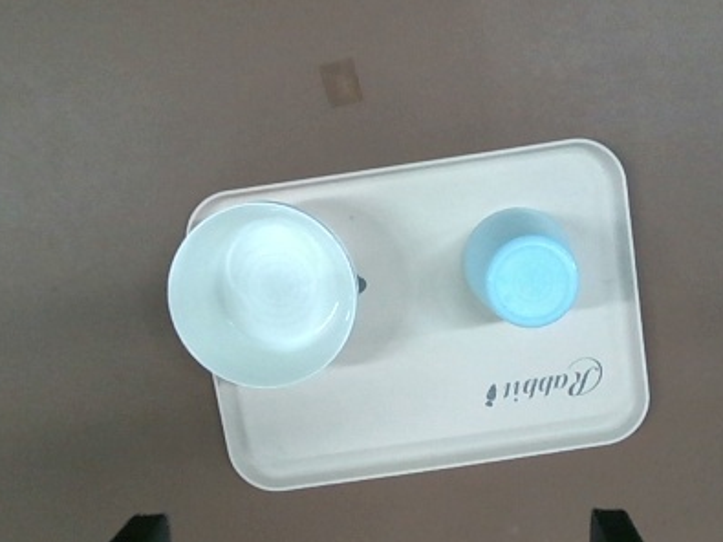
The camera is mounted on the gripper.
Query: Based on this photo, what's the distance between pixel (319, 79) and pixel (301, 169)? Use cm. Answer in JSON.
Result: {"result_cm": 6.2}
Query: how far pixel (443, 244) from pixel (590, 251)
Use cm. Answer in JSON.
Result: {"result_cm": 10.3}
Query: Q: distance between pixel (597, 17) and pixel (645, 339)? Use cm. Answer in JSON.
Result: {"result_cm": 22.8}
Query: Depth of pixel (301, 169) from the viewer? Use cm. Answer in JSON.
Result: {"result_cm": 49.7}
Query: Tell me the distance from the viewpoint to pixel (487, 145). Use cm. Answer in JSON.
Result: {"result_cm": 48.4}
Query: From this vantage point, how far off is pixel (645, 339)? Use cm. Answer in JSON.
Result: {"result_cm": 49.6}
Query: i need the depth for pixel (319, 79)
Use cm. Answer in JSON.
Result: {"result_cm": 48.6}
